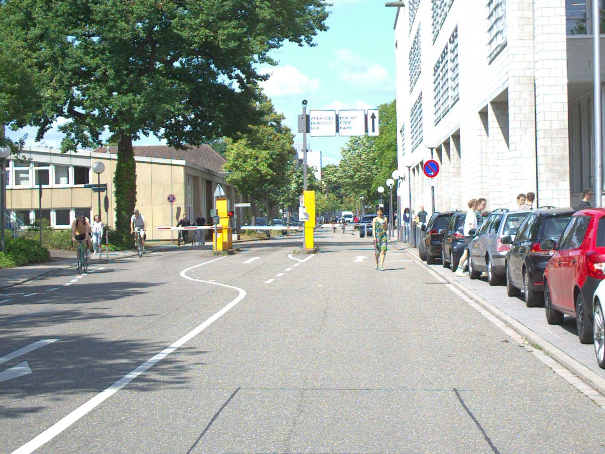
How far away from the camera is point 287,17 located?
58.5 metres

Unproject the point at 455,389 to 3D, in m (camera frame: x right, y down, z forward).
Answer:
(1.36, 1.44, 11.55)

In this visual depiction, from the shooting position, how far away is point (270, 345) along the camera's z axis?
1533 centimetres

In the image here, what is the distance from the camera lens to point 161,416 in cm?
1012

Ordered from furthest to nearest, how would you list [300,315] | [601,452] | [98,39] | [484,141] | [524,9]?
[98,39] → [484,141] → [524,9] → [300,315] → [601,452]

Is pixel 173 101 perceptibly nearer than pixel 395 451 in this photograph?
No

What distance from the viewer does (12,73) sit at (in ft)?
135

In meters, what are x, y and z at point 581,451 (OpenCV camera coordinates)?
(1.84, 1.47, 8.53)

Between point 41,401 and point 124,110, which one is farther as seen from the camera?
point 124,110

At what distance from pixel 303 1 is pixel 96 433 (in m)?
49.6

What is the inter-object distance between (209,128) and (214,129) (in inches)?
10.9

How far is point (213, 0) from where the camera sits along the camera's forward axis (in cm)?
5514

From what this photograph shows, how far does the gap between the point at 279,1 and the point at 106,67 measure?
8.16 meters

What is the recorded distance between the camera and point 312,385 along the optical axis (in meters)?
11.8

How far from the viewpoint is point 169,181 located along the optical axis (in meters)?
78.9

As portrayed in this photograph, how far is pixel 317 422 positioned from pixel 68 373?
155 inches

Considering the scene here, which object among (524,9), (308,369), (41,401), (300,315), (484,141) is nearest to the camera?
(41,401)

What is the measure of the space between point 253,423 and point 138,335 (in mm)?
7329

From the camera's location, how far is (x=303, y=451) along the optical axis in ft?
28.0

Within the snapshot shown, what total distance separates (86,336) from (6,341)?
1.02 m

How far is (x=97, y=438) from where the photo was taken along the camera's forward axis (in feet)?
29.9

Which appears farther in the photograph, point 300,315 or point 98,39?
point 98,39

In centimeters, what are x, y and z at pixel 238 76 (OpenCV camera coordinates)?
(-307, -713, 6179)
